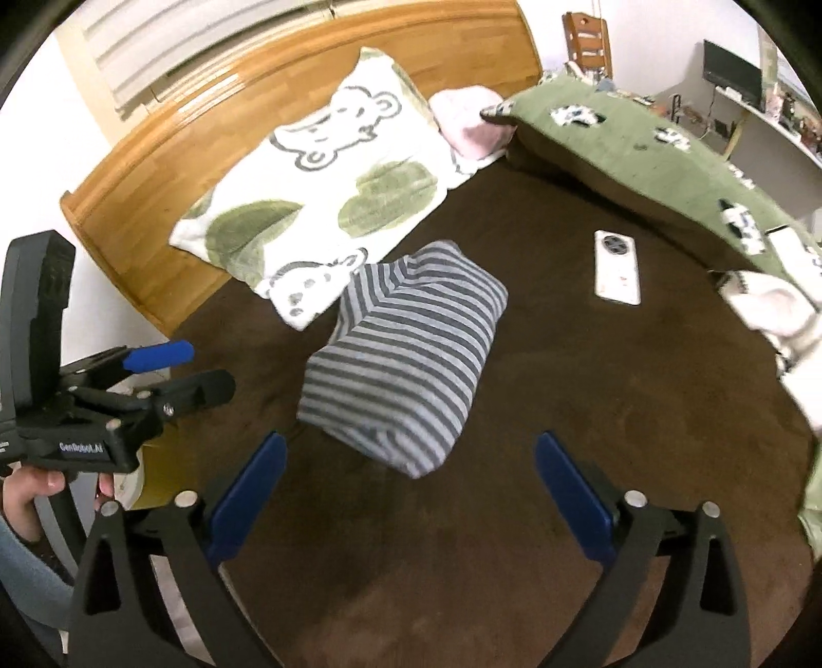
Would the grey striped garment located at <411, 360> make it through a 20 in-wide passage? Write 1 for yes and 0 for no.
1
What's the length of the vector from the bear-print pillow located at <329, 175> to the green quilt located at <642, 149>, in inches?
Approximately 26.7 in
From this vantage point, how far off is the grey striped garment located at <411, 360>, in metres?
Approximately 0.341 m
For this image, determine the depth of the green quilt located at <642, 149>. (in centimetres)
Approximately 42.5 cm
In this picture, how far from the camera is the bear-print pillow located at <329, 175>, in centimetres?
Approximately 59.8 cm
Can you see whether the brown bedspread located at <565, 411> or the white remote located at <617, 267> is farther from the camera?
The white remote
